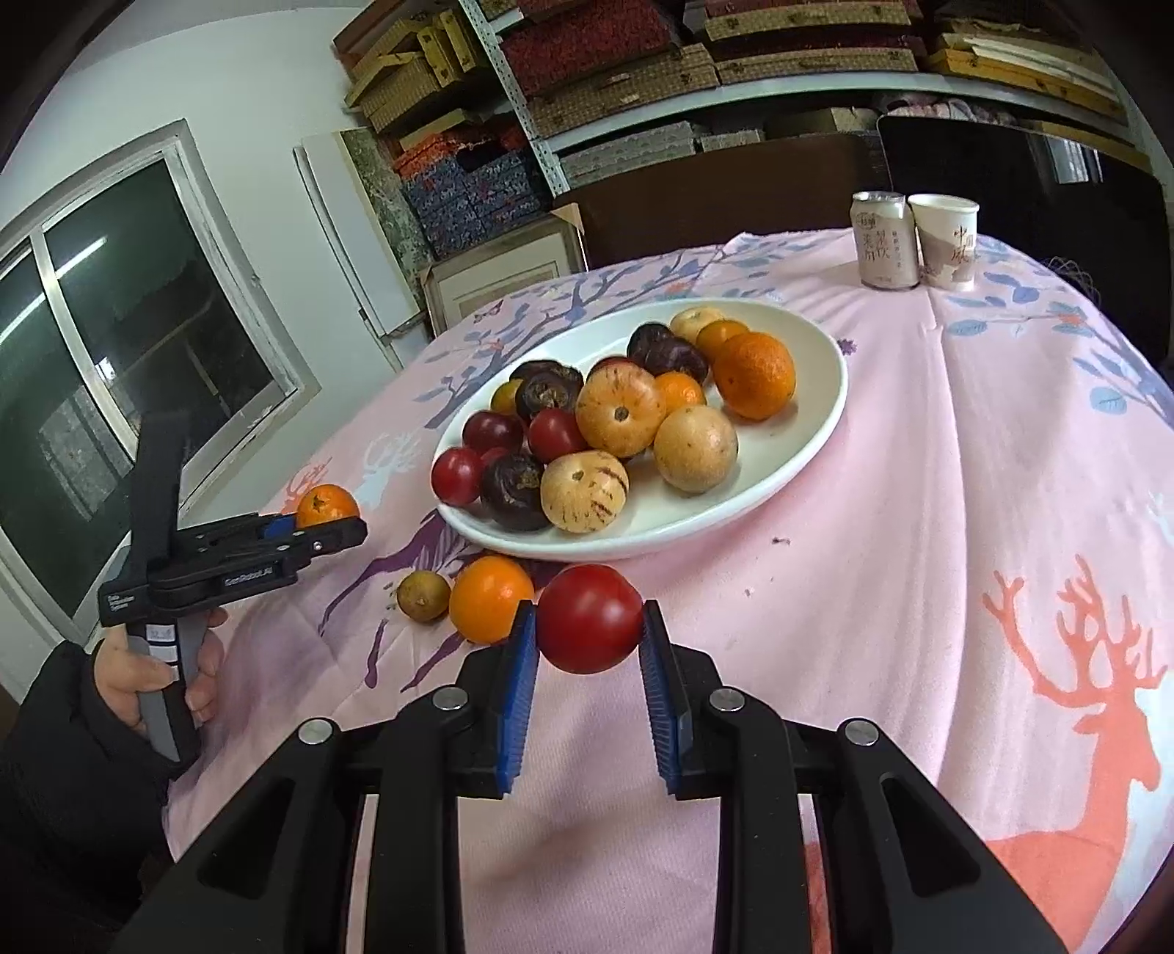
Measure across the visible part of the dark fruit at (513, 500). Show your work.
Physical size: about 3.9 cm
Edge pixels: (508, 455), (517, 530)
Apparent size = sqrt((517 - 508)^2 + (530 - 455)^2) = 76 px
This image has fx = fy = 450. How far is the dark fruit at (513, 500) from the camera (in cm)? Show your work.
Distance from the camera = focal length * physical size / apparent size = 450 * 3.9 / 76 = 23.1 cm
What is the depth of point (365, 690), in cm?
20.1
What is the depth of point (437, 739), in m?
0.068
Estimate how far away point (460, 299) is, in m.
1.402
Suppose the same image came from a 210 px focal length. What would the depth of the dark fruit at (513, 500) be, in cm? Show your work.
Distance from the camera = focal length * physical size / apparent size = 210 * 3.9 / 76 = 10.8 cm
